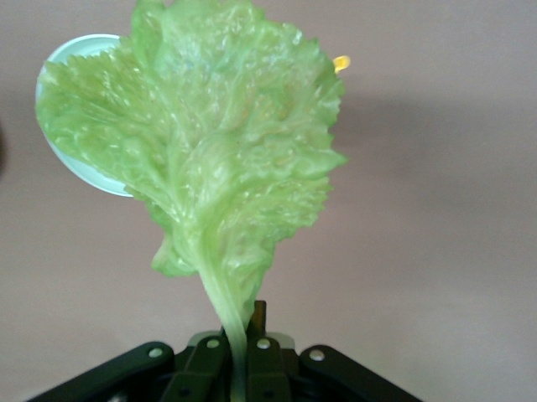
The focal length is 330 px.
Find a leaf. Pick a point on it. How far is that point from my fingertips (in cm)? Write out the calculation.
Where the fingertips would meet: pixel (249, 320), depth ≈ 16.4 cm
Leaf: pixel (211, 151), depth ≈ 13.6 cm
Forward = object depth - fingertip depth = 13.6 - 16.4 = -2.8 cm
Right of the fingertips ≈ -1.4 cm
Down from the fingertips ≈ -8.1 cm
Total distance = √(forward² + right² + down²) = √((-2.8)² + (-1.4)² + (-8.1)²) = 8.7 cm
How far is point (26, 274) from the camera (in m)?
0.540
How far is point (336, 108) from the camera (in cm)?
13.8
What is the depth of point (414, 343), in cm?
58.0
